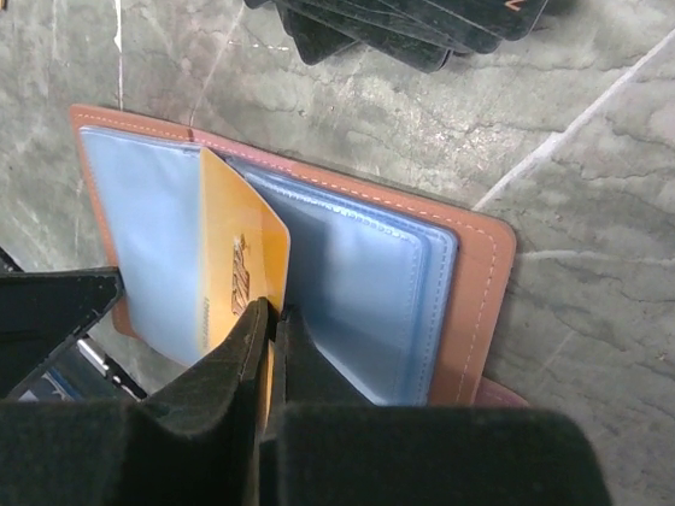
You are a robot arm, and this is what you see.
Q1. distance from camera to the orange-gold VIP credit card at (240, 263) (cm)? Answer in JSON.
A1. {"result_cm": 15.7}

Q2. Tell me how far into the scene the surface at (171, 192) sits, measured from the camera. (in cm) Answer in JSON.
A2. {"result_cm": 17.1}

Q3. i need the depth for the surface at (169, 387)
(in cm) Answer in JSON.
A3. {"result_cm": 8.5}

